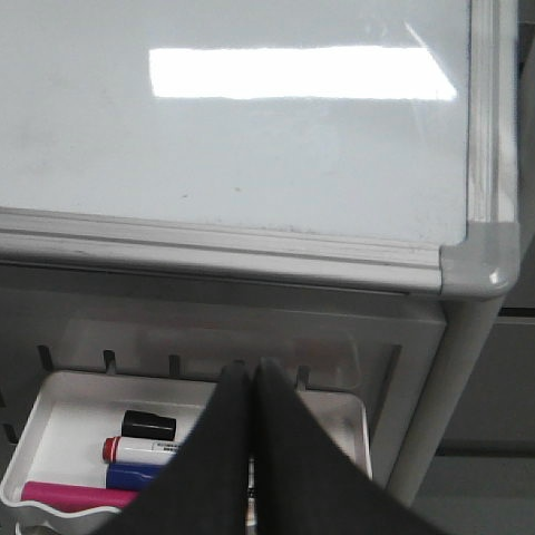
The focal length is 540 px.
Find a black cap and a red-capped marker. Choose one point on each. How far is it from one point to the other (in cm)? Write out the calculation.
Black cap: pixel (149, 424), depth ≈ 33.5 cm
Red-capped marker: pixel (139, 449), depth ≈ 32.3 cm
Offset across the image ≈ 1.2 cm
Depth offset = 33.5 - 32.3 = 1.2 cm
Straight-line distance = sqrt(offset across the image^2 + depth offset^2) = sqrt(1.2^2 + 1.2^2) = 1.7 cm
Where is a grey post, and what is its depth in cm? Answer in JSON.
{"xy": [449, 402], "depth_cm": 32.2}
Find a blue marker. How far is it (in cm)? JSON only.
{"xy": [132, 476], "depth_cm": 30.9}
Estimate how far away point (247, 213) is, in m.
0.228
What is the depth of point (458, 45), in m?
0.242
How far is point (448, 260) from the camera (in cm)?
22.3
